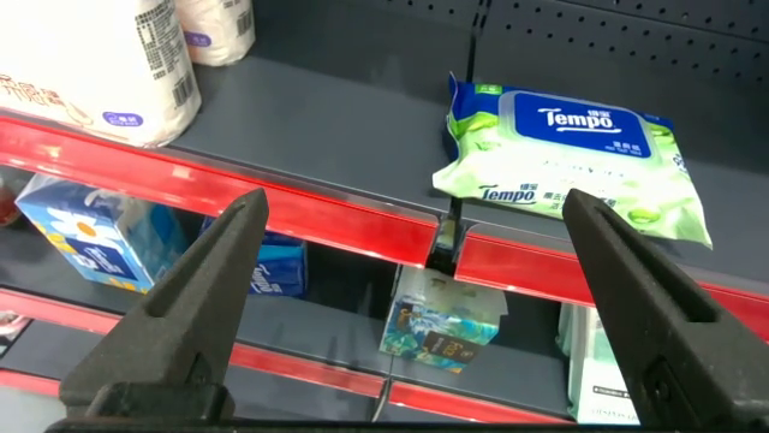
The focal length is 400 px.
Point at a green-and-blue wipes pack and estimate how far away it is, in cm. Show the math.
Pixel: (565, 152)
Edges: (453, 136), (693, 183)
Apparent span = sqrt((693 - 453)^2 + (183 - 136)^2) = 245 px
Actual span: about 17.1 cm
Depth = focal length * actual span / apparent span = 400 * 17.1 / 245 = 27.9 cm
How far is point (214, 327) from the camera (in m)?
0.087
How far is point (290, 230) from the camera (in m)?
0.304
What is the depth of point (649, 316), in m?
0.083
